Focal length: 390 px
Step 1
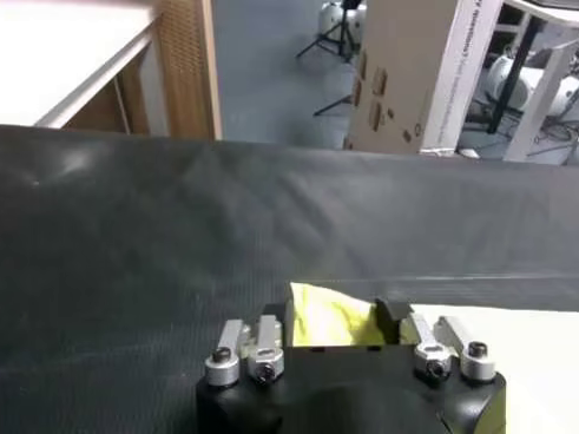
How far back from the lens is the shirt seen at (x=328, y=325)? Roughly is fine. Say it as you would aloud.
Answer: twenty-three centimetres
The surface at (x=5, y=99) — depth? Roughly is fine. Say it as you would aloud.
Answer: forty-four centimetres
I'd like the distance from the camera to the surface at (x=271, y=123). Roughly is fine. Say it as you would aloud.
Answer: two hundred seventeen centimetres
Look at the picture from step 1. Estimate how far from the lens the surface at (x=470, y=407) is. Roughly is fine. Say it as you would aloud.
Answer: thirteen centimetres
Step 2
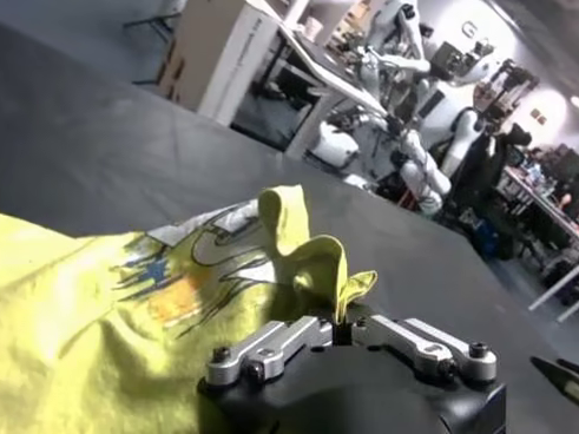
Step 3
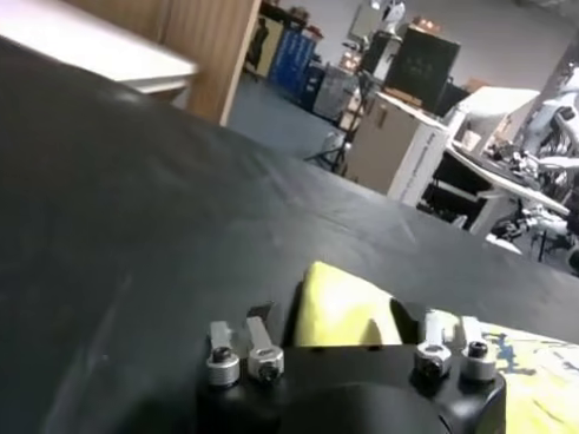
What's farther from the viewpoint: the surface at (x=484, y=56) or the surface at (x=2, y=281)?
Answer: the surface at (x=484, y=56)
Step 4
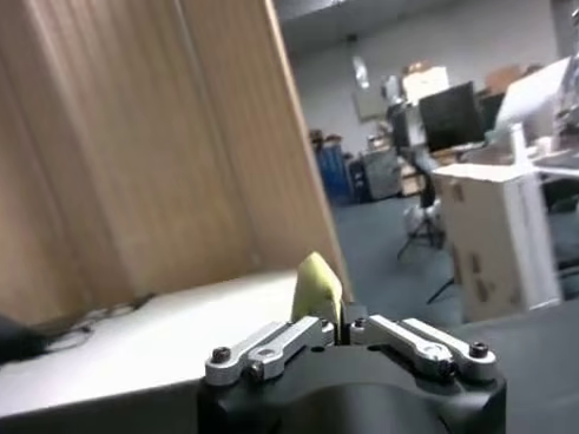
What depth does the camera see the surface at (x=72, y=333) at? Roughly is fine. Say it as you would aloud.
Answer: one hundred twenty-two centimetres
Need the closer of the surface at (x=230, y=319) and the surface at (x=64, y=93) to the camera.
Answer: the surface at (x=230, y=319)
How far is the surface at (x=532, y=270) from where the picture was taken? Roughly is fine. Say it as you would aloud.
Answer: one hundred fifteen centimetres
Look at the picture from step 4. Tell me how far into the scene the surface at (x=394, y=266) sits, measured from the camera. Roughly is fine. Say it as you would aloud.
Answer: three hundred twenty-one centimetres
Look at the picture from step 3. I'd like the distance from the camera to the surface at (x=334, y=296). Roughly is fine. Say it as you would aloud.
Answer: twenty-five centimetres
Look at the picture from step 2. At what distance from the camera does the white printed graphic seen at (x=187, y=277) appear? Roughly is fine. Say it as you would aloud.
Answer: twenty-nine centimetres
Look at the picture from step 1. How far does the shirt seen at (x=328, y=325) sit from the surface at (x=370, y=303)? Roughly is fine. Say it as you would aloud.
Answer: three centimetres
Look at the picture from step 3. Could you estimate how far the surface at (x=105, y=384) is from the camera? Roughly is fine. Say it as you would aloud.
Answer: seventeen centimetres
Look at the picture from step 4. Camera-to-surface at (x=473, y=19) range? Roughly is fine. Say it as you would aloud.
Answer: five hundred eighty-three centimetres
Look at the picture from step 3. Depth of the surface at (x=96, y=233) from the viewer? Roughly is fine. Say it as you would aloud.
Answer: twenty-six centimetres
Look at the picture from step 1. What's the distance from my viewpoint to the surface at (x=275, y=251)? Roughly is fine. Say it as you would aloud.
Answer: twenty-six centimetres
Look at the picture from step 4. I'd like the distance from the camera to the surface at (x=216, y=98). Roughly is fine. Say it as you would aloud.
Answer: one hundred thirty-seven centimetres
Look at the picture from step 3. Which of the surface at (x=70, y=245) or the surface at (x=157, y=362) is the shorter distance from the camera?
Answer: the surface at (x=157, y=362)
